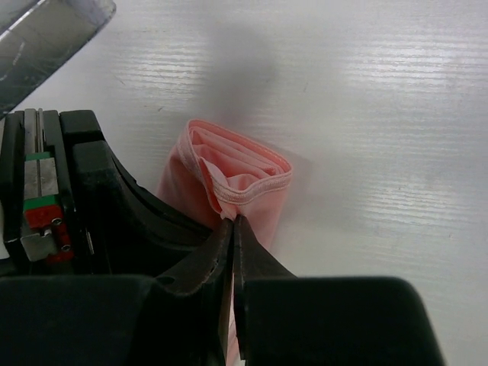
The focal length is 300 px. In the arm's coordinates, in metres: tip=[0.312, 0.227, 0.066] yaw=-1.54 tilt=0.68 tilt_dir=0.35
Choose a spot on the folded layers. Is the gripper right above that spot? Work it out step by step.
Folded layers: at (236, 175)
Spot straight below the gripper: (253, 201)
Error right in the picture ≈ -0.002 m
Error up in the picture ≈ 0.022 m
Picture right, in the arm's axes = (cos(yaw), sin(yaw)) = (cos(-1.54), sin(-1.54)) = (0.031, -1.000)
Picture up, in the arm's axes = (-sin(yaw), cos(yaw)) = (1.000, 0.031)
Move = error right × picture right + error up × picture up = -0.002 × (0.031, -1.000) + 0.022 × (1.000, 0.031) = (0.022, 0.003) m
Target = tip + move = (0.312, 0.227) + (0.022, 0.003) = (0.334, 0.230) m
Length of the move = √(0.022² + 0.003²) = 0.022 m
Lined up (within 0.02 m)? 0.022 ≥ 0.02, so no
